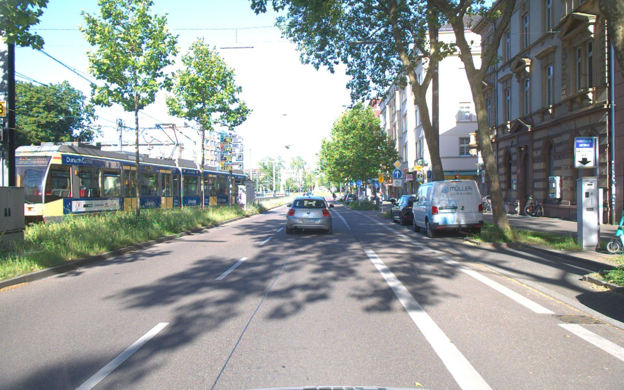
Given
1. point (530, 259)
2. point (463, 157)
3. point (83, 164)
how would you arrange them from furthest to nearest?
1. point (463, 157)
2. point (83, 164)
3. point (530, 259)

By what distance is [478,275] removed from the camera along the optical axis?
32.9 feet

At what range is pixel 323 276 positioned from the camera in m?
9.80

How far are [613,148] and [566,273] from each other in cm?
1446

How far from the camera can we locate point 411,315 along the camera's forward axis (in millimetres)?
6706

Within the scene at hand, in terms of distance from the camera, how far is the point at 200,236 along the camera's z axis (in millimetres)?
18233

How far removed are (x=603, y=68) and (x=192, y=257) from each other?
1907 cm

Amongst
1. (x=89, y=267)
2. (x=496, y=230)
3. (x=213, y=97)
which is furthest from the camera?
(x=213, y=97)

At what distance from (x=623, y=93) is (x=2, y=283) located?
21841mm

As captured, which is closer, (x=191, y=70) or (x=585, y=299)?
(x=585, y=299)

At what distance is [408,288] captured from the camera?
8581 millimetres

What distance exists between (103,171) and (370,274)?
1745 cm

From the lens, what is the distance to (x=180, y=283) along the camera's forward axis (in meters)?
8.83

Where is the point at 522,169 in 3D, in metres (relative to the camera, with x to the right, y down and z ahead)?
(12.59, -1.31, 32.23)

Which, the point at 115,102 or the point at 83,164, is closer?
the point at 115,102

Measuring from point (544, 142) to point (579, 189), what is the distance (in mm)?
4511

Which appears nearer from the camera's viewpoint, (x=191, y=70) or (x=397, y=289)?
(x=397, y=289)

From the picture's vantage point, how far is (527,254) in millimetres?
12784

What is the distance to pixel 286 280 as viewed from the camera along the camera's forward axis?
30.1 ft

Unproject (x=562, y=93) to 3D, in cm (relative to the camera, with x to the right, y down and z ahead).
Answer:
(1234, -475, 2643)

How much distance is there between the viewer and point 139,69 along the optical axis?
1901 cm

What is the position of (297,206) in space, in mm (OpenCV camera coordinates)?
(-712, 510, 19206)

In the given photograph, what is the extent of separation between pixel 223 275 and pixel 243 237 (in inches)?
322
